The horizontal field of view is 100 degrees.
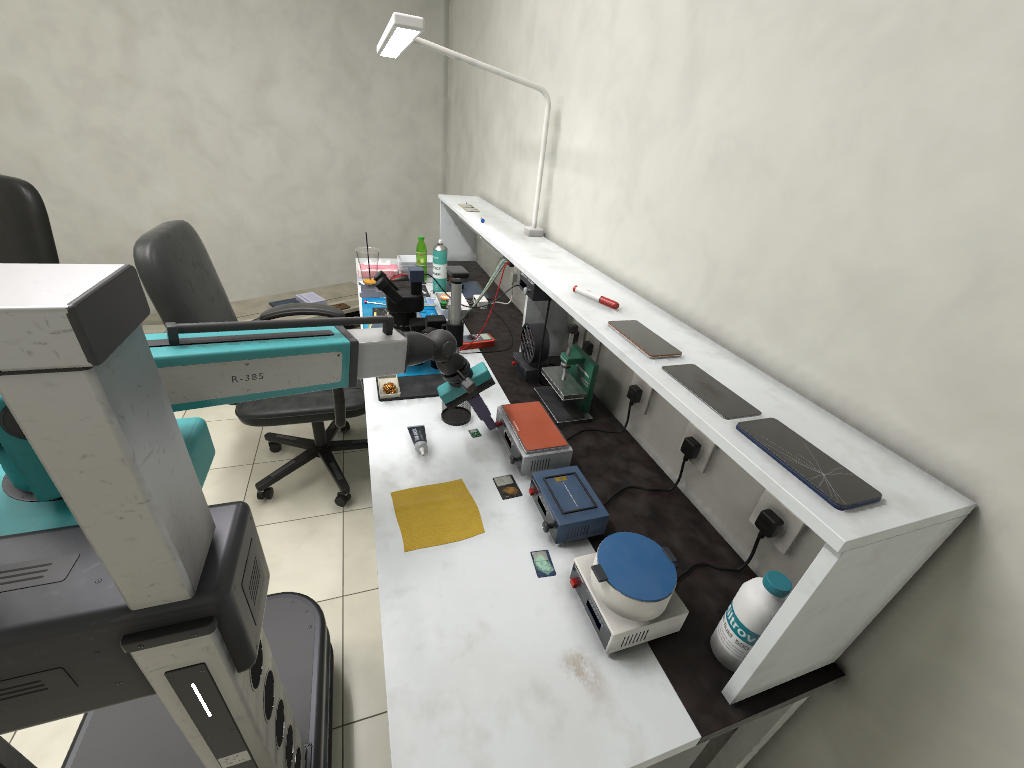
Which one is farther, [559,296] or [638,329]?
[559,296]

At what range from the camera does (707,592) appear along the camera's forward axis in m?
0.778

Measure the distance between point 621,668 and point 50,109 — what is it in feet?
12.410

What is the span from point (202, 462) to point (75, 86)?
10.107 feet

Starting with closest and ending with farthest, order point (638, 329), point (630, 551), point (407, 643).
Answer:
point (407, 643)
point (630, 551)
point (638, 329)

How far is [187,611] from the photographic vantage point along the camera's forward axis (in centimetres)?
46.1

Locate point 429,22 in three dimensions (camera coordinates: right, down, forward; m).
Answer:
(-0.522, -2.288, 2.698)

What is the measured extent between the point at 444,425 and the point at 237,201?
2738 mm

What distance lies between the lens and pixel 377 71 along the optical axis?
2740 millimetres

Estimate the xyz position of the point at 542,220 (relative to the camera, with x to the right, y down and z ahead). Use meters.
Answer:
(0.116, -0.623, 1.624)

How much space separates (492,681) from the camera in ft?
2.027

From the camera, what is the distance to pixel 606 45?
1.145 metres

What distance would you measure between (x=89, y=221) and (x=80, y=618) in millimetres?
3384

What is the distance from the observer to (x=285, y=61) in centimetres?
257.8

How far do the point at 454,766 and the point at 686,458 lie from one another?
69.1 centimetres

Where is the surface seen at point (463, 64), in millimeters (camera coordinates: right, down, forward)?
(-283, -1862, 2484)

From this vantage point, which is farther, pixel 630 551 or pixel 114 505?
pixel 630 551

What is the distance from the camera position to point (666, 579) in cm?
66.6

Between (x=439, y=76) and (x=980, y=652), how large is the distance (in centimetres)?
350.5

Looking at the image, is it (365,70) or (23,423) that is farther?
(365,70)

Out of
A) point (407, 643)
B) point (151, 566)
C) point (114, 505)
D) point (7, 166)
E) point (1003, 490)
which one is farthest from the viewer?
point (7, 166)

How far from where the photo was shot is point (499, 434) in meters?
1.123

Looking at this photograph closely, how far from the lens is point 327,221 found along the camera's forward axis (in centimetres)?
308.3
